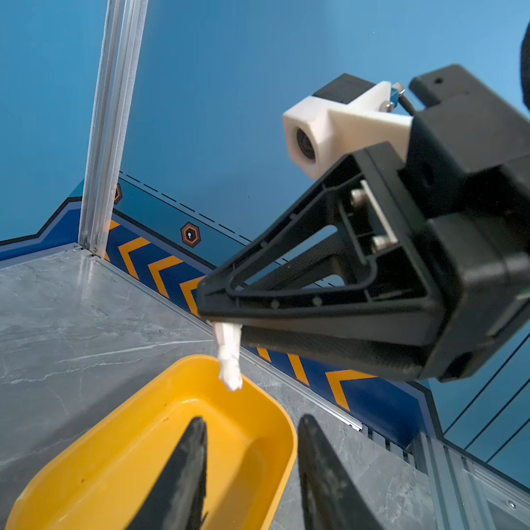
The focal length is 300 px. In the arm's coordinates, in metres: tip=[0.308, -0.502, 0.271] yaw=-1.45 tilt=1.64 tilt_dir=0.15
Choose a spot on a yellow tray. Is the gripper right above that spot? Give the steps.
Yellow tray: pixel (87, 493)
Spot straight below the gripper: below the image
Gap right in the image ≈ -0.066 m
Gap up in the image ≈ 0.111 m
Image right, in the arm's axes = (cos(yaw), sin(yaw)) = (cos(-1.45), sin(-1.45)) = (0.121, -0.993)
Image up, in the arm's axes = (-sin(yaw), cos(yaw)) = (0.993, 0.121)
Move = gap right × image right + gap up × image up = -0.066 × (0.121, -0.993) + 0.111 × (0.993, 0.121) = (0.102, 0.079) m
Goal = tip + move = (0.308, -0.502) + (0.102, 0.079) = (0.410, -0.423) m
Length of the move = √(0.102² + 0.079²) = 0.129 m
Lined up (within 0.02 m)? 0.129 ≥ 0.02, so no
